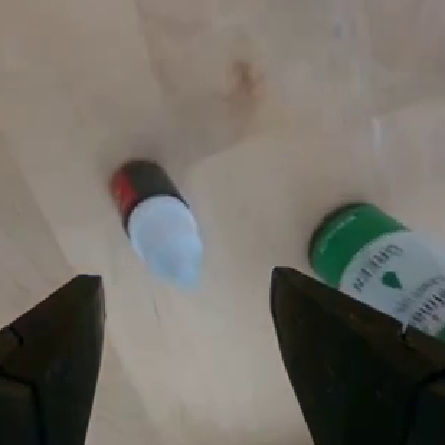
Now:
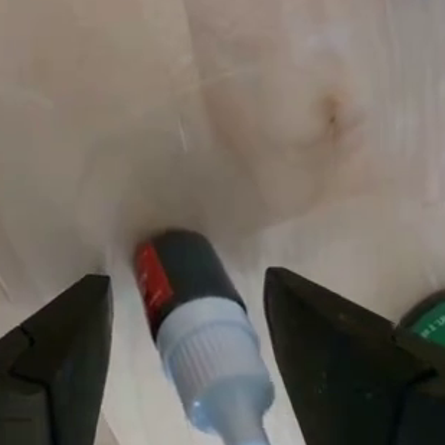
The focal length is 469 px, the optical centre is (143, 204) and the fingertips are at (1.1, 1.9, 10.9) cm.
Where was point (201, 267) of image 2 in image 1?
[158, 185]
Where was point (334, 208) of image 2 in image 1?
[254, 142]
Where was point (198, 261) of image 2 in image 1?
[156, 182]
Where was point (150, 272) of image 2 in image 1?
[122, 190]
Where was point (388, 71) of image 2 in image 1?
[281, 42]
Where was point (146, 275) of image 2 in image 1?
[119, 192]
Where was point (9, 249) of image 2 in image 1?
[20, 178]
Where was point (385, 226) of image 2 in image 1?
[293, 156]
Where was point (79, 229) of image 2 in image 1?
[71, 162]
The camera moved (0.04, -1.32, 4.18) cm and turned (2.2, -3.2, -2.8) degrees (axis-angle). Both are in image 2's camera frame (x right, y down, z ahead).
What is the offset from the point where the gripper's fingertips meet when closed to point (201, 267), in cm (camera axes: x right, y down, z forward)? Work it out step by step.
Match in image 1: (158, 185)
Lens distortion: small
Corrected for the turn = (158, 185) rotated by (-2.2, 3.2, 2.8) degrees = (185, 204)
Parallax in y = 204 − 267 = -63 px
Pixels from centre = 204 − 204 = 0 px
Depth = (focal length × move down − pixels from centre × move ahead) ÷ parallax = (469 × (-1.32) − 0 × 4.18) ÷ (-63) = (-619.08 − 0) ÷ (-63) = -619.08 ÷ (-63) = 9.8 cm
Right of the camera = (x − centre x) × depth ÷ focal length = (201 − 143) × 9.8 ÷ 469 = 1.2 cm
Down from the camera = (y − centre y) × depth ÷ focal length = (267 − 204) × 9.8 ÷ 469 = 1.3 cm
From the fingertips = (right, down, depth) − fingertips = (1.2, 1.3, 9.8) − (1.1, 1.9, 10.9) = (0.1, -0.6, -1.1) cm
Is that point where the fingertips would close? yes
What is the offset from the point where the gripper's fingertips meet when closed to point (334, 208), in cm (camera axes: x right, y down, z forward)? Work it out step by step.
Match in image 1: (254, 142)
Lens distortion: small
Corrected for the turn = (254, 142) rotated by (-2.2, 3.2, 2.8) degrees = (284, 166)
Parallax in x = 284 − 334 = -50 px
Pixels from centre = 284 − 143 = 141 px
Depth = (focal length × move right − pixels from centre × move ahead) ÷ parallax = (469 × 0.04 − 141 × 4.18) ÷ (-50) = (18.76 − 589.38) ÷ (-50) = -570.62 ÷ (-50) = 11.4 cm
Right of the camera = (x − centre x) × depth ÷ focal length = (334 − 143) × 11.4 ÷ 469 = 4.6 cm
Down from the camera = (y − centre y) × depth ÷ focal length = (208 − 204) × 11.4 ÷ 469 = 0.1 cm
From the fingertips = (right, down, depth) − fingertips = (4.6, 0.1, 11.4) − (1.1, 1.9, 10.9) = (3.5, -1.8, 0.5) cm
Is that point where the fingertips would close? maybe
